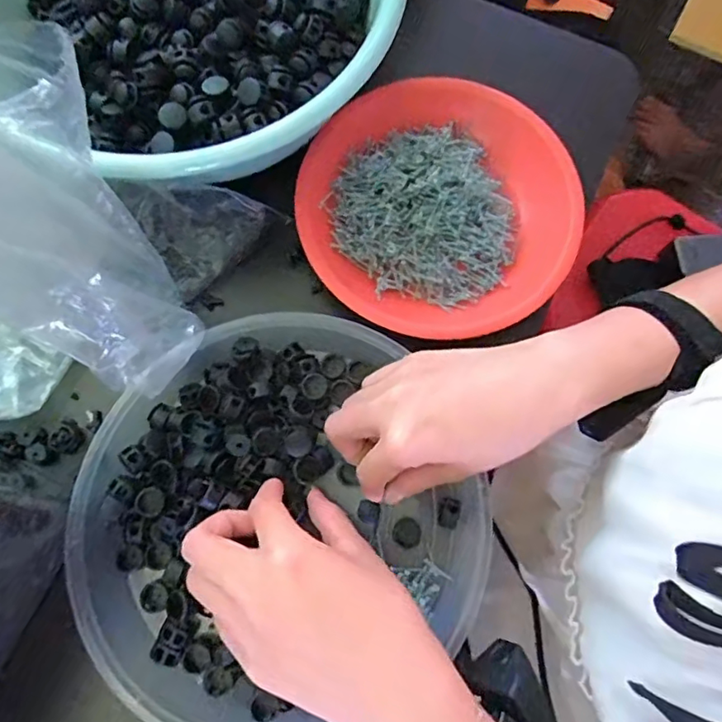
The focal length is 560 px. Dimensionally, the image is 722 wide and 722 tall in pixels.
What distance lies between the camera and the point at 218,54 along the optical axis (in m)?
0.338

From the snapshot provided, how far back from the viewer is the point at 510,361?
29.9 cm

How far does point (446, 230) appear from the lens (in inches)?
14.89

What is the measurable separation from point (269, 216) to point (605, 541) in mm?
289

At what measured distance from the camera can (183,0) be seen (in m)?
0.368

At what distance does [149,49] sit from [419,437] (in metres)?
0.308

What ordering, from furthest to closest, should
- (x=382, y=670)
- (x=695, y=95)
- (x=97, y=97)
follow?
(x=695, y=95)
(x=97, y=97)
(x=382, y=670)

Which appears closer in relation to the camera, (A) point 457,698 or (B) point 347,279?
(A) point 457,698

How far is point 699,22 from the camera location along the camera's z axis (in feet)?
3.300

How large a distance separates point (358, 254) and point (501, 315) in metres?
0.107

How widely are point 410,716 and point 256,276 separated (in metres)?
0.276

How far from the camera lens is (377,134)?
40.3 cm

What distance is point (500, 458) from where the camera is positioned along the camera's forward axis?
298 mm

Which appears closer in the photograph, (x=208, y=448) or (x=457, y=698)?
(x=457, y=698)

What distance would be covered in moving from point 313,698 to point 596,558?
15.9cm

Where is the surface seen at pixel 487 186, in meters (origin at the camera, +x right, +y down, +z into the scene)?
(0.088, -0.122, 0.373)

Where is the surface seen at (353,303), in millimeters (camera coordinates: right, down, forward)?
(-5, -39, 362)

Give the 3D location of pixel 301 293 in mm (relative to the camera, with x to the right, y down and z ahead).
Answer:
(-43, -51, 408)

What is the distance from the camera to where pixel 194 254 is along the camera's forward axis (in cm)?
38.1

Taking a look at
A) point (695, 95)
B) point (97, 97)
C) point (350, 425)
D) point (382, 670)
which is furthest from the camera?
point (695, 95)

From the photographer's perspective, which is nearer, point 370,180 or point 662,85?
point 370,180

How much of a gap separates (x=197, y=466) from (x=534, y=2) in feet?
2.354

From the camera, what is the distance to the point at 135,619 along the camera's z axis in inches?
13.42
